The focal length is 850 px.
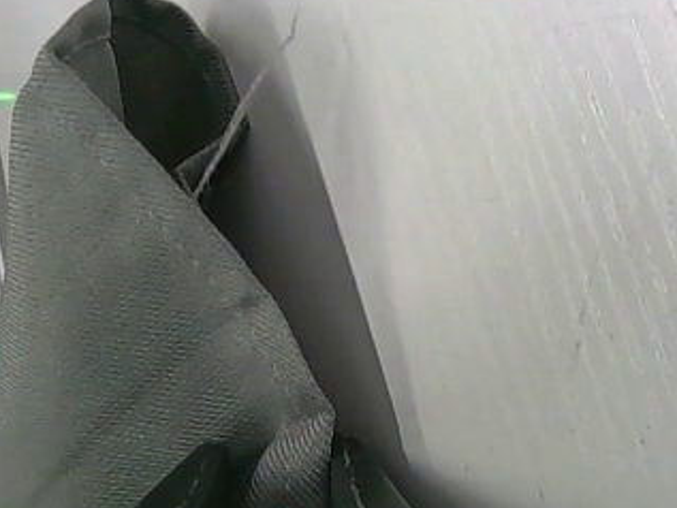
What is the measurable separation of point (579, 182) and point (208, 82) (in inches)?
4.00

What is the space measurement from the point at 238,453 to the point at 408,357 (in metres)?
0.038

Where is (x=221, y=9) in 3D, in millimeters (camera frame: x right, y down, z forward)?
(-25, -52, 186)

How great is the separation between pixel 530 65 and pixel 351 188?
4.5cm

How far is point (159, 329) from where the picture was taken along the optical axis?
6.27 inches

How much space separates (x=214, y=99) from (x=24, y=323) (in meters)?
0.062

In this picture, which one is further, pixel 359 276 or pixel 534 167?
pixel 359 276

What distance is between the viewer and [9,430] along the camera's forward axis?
0.174m

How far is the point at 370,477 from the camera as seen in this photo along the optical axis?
4.71 inches

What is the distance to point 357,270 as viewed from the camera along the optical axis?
5.77 inches

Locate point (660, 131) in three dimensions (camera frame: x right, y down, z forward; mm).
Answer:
(35, -13, 95)

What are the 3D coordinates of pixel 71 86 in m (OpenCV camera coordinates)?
(-0.053, -0.033, 0.168)

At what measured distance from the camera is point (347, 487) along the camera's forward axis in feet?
0.388

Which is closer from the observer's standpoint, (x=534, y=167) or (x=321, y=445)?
(x=534, y=167)

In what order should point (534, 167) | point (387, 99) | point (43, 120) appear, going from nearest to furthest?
point (534, 167) < point (387, 99) < point (43, 120)

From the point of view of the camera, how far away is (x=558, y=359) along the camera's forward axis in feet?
0.354

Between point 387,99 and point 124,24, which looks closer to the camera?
point 387,99

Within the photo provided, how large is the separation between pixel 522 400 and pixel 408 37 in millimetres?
57

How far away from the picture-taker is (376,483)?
117mm

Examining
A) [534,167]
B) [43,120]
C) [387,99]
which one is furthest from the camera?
[43,120]

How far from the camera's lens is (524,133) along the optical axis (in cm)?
11.2

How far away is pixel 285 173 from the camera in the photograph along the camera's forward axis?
167 millimetres
